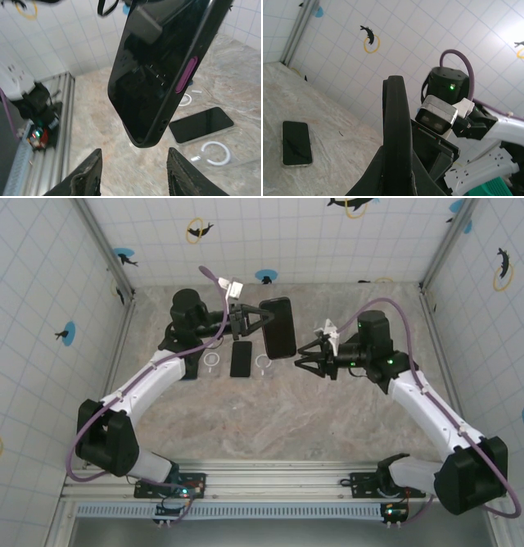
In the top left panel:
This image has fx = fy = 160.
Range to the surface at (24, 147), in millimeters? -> Approximately 472 millimeters
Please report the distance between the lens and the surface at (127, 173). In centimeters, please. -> Approximately 35.3 centimeters
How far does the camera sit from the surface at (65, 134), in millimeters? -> Approximately 479 millimeters
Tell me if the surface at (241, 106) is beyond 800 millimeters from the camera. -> No
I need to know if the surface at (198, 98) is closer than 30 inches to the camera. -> Yes
